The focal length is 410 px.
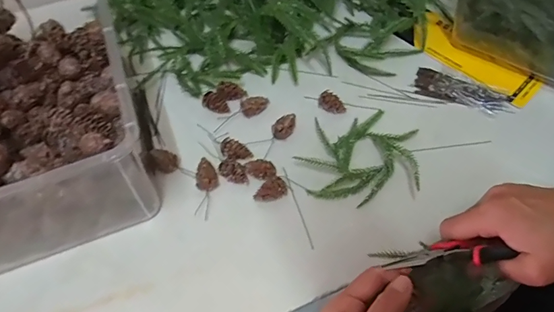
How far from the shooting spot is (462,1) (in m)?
0.494

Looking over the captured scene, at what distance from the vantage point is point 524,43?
48.1 centimetres

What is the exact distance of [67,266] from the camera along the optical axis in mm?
432

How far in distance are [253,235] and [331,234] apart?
80mm

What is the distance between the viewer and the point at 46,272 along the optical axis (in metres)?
0.430

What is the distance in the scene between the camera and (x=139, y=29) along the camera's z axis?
0.594m

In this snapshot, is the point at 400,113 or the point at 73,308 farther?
the point at 400,113

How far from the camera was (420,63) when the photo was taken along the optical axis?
0.536m

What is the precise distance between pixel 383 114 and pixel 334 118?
0.204 ft

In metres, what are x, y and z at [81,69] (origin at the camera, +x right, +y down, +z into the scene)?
(-0.216, -0.098, 0.483)

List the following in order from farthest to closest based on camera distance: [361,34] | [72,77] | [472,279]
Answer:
1. [361,34]
2. [72,77]
3. [472,279]

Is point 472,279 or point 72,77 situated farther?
point 72,77

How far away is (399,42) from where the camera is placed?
1.856ft

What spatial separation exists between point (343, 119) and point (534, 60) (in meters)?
0.257

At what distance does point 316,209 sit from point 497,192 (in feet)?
0.602

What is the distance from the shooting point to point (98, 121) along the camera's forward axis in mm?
421

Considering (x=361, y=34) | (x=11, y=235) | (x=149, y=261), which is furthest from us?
(x=361, y=34)

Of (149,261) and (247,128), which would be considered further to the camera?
(247,128)

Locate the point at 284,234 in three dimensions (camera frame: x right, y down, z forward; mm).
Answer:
(9, 81, 429)

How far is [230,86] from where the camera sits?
0.514 meters

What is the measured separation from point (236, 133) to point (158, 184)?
0.104m

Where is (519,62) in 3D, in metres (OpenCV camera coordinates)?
(0.318, -0.122, 0.504)

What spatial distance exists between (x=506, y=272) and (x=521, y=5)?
0.312 meters
